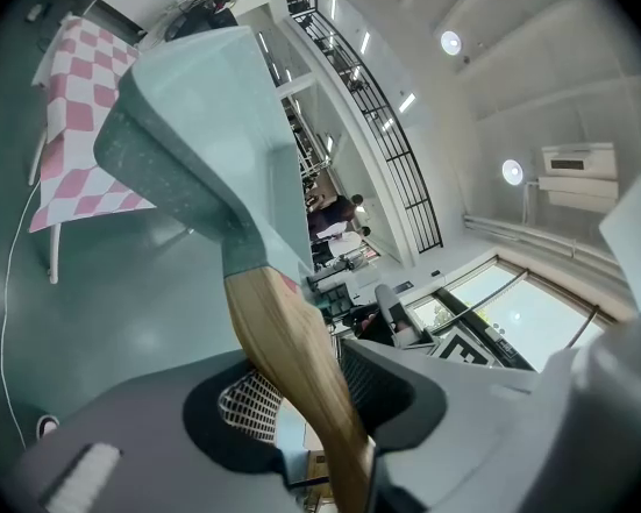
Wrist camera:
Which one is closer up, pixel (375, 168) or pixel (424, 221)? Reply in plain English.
Pretty sure it's pixel (375, 168).

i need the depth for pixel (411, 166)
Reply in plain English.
Somewhere near 12.8 feet.

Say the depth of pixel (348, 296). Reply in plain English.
Maybe 14.0 feet.

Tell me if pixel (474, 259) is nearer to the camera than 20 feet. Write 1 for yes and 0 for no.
1

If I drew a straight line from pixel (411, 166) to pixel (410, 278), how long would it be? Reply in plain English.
9.2 feet or so.

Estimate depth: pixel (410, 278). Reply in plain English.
Around 12.9 feet.

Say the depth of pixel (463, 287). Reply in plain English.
Looks like 11.1 feet.

